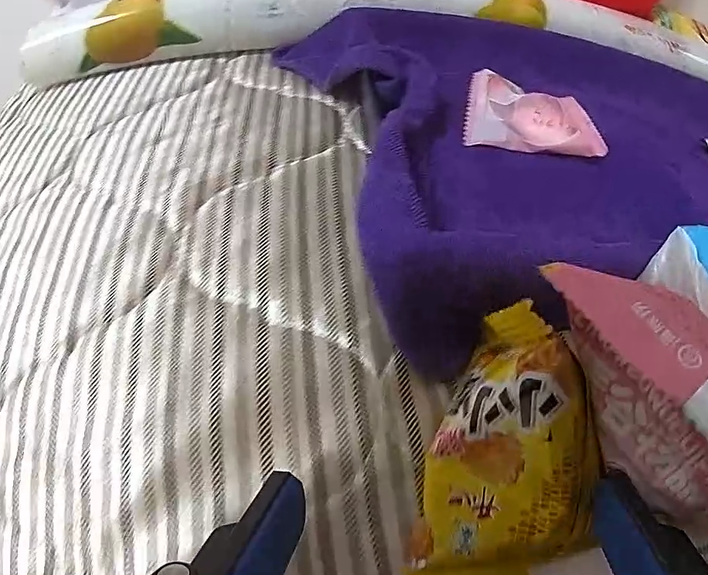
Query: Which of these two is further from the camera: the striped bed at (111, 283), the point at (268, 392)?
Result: Farther: the striped bed at (111, 283)
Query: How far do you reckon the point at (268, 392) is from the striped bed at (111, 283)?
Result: roughly 8.3 cm
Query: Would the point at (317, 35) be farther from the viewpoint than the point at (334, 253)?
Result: Yes
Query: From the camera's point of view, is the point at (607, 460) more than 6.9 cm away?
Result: Yes
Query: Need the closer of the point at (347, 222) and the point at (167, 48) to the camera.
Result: The closer one is the point at (347, 222).
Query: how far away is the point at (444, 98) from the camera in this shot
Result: About 25.5 cm.
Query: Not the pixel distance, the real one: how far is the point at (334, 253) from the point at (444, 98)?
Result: My estimate is 13.0 cm.
